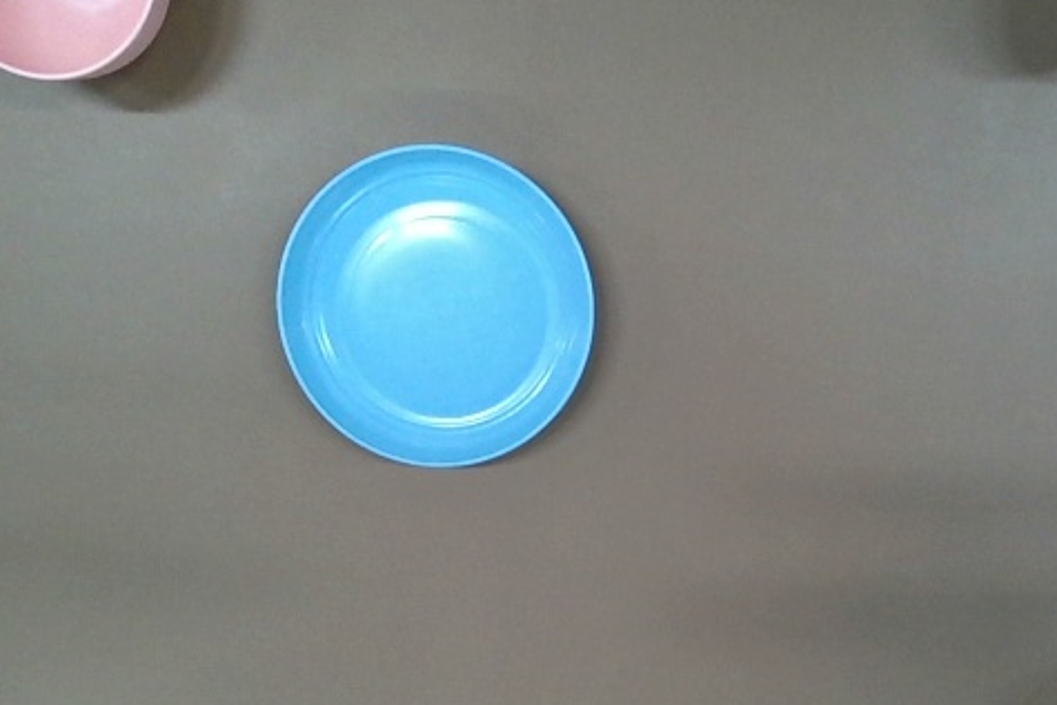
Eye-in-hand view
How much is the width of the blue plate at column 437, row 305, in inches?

7.9

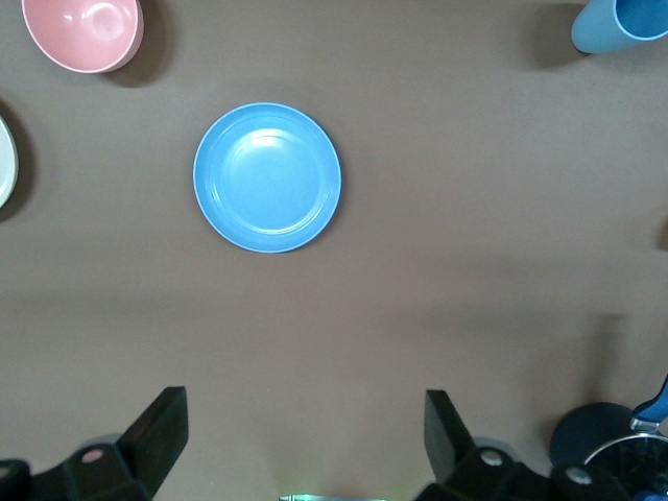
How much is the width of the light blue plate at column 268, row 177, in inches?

7.9

